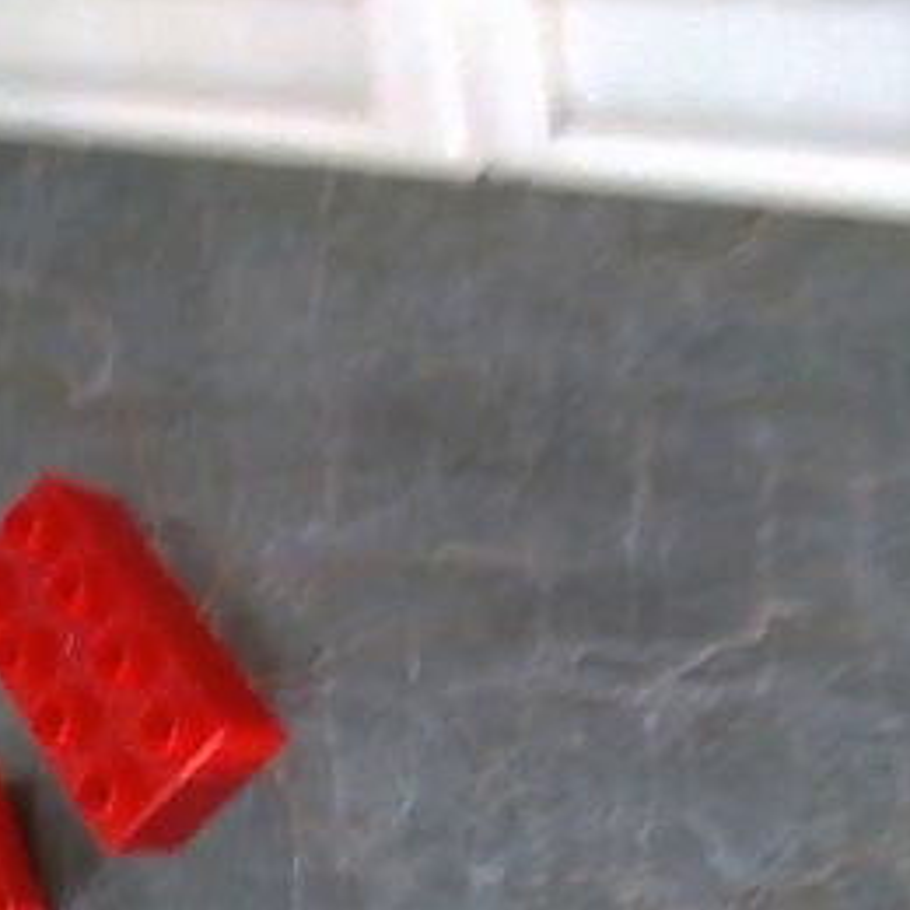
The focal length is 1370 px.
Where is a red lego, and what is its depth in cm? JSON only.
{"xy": [152, 729], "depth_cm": 22.6}
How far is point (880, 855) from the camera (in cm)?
19.7
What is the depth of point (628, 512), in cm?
22.0
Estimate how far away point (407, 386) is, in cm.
24.0
